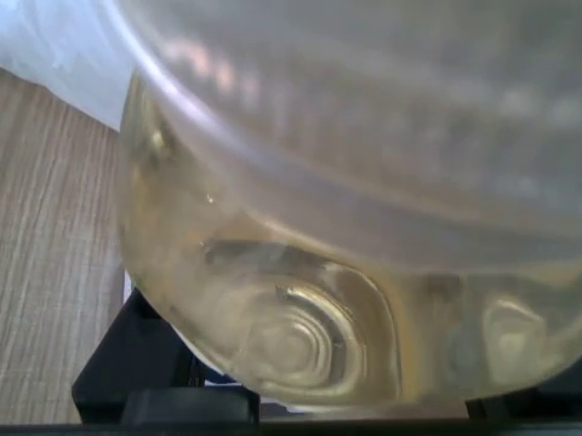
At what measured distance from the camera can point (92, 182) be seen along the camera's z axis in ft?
0.73

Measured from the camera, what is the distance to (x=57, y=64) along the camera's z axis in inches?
9.07

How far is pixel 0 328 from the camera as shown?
158mm

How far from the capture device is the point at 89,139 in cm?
24.0

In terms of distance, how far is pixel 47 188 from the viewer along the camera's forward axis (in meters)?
0.21

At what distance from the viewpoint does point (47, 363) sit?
0.16m

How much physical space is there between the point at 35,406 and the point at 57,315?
38mm

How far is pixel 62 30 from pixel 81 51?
0.049ft

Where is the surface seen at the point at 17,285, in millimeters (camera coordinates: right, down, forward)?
(-120, 30, 171)

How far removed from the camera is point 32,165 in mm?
208

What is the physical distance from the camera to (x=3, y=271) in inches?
6.73

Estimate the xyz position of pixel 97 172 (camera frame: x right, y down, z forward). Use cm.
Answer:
(-11.3, -2.7, 23.0)

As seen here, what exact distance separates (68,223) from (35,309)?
49 millimetres

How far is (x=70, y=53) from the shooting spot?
0.731 ft

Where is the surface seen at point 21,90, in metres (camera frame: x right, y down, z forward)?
(-0.161, -0.077, 0.232)
